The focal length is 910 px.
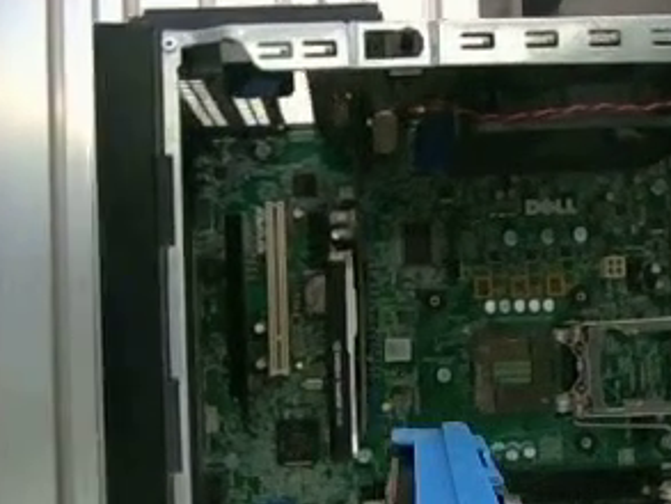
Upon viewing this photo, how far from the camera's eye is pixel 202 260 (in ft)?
1.519

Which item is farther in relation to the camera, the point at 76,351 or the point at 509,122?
the point at 76,351

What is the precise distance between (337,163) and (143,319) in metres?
0.185

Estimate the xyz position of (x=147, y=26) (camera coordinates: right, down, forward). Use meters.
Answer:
(-0.063, -0.075, 0.315)

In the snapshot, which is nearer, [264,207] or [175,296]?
[175,296]

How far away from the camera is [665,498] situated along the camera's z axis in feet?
1.421

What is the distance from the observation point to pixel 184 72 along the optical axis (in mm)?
329

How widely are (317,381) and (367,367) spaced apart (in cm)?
2.6

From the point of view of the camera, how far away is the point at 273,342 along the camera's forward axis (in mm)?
446

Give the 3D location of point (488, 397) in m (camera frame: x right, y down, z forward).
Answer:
(0.078, 0.074, 0.453)

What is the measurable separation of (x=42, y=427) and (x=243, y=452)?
0.109 metres

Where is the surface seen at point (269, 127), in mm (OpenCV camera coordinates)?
(-32, -61, 460)

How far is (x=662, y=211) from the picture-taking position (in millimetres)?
460

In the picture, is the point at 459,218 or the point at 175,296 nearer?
the point at 175,296

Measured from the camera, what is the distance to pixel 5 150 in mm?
491

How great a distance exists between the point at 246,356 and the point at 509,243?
14.3 cm

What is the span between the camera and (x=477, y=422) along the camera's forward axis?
1.484 feet

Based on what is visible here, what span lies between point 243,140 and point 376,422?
0.516 ft

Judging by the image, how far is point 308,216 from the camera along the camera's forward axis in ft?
1.509

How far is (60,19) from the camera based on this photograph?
49.6cm

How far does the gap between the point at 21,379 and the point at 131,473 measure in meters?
0.204
